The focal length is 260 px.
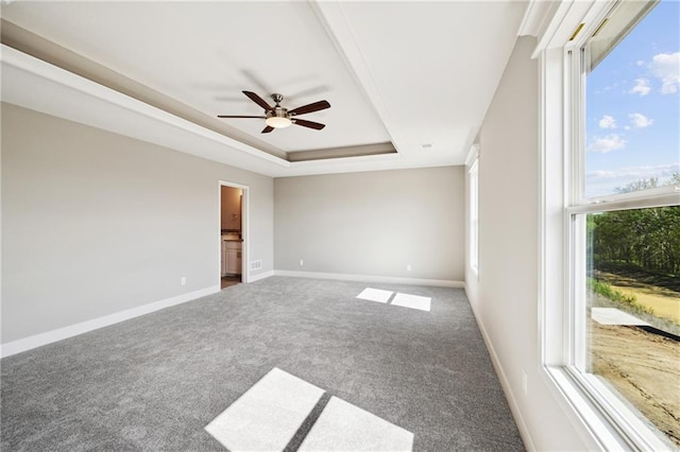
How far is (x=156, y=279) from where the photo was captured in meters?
3.90

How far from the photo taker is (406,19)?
5.24ft

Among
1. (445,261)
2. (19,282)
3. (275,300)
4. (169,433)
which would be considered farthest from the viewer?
(445,261)

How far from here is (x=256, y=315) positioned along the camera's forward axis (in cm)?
362

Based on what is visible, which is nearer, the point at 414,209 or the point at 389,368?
the point at 389,368

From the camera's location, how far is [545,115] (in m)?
1.22

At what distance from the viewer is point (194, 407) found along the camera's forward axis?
5.92ft

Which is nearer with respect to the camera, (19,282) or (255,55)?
(255,55)

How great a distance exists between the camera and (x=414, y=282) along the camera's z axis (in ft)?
17.8

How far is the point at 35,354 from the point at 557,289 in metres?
4.34

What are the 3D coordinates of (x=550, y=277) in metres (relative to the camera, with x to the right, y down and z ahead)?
(1.00, 0.25, 1.23)

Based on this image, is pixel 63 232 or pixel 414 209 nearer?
pixel 63 232

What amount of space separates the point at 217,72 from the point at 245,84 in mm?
274

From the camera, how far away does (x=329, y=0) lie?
1435 millimetres

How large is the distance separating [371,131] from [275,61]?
80.6 inches

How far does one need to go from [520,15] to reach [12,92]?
160 inches

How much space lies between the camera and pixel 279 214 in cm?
646

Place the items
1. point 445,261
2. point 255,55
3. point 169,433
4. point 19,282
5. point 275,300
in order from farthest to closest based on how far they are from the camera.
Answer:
point 445,261 → point 275,300 → point 19,282 → point 255,55 → point 169,433

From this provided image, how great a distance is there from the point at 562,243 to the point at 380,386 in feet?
5.28

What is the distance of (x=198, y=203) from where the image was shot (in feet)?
14.9

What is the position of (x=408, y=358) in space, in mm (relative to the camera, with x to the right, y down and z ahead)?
(654, 1263, 2477)

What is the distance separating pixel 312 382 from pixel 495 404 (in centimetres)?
134

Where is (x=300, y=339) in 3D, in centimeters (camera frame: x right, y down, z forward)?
(-44, 126, 289)
